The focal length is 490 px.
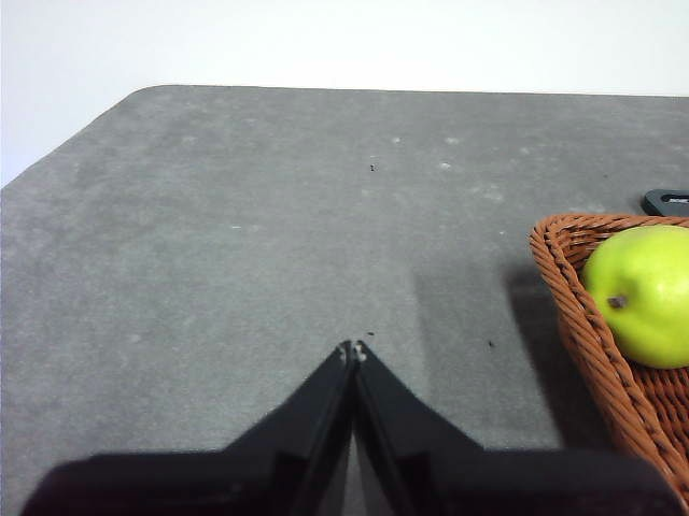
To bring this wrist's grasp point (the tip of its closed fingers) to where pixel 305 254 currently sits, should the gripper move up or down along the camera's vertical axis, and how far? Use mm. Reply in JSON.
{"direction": "up", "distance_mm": 30}

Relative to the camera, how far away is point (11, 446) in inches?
9.26

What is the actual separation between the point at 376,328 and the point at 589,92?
0.613 m

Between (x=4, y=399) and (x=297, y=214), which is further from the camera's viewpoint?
(x=297, y=214)

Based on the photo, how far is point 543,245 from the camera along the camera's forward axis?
271 millimetres

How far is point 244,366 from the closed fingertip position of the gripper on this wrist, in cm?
16.3

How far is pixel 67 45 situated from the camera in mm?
694

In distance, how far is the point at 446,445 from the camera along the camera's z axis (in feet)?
0.262

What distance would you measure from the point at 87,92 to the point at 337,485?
0.794 meters

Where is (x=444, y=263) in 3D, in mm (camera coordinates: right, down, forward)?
(68, 4, 365)

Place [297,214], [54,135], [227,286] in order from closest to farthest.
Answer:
[227,286], [297,214], [54,135]

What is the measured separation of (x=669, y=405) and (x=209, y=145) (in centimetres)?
47.8

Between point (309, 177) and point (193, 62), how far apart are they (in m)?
0.357

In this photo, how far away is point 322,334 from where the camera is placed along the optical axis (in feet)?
0.989

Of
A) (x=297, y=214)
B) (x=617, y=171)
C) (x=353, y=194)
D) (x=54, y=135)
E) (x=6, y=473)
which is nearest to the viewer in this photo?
(x=6, y=473)

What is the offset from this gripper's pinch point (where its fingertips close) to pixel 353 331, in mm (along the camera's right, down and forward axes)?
(1, 19, 171)

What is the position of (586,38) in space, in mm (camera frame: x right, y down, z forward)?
(327, -310, 688)

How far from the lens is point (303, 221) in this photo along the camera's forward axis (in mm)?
411

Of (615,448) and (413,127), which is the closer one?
(615,448)

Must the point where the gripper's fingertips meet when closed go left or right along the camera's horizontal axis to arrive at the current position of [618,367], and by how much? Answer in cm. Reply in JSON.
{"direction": "right", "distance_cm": 10.6}

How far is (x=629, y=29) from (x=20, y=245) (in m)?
0.773

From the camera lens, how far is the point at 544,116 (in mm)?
642

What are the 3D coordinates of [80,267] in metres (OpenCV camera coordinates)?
(-0.196, 0.006, 0.354)

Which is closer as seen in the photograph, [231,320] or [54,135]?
[231,320]

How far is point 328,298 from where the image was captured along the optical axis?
330mm

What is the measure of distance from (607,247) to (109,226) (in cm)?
36.1

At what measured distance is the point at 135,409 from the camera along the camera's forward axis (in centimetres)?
25.5
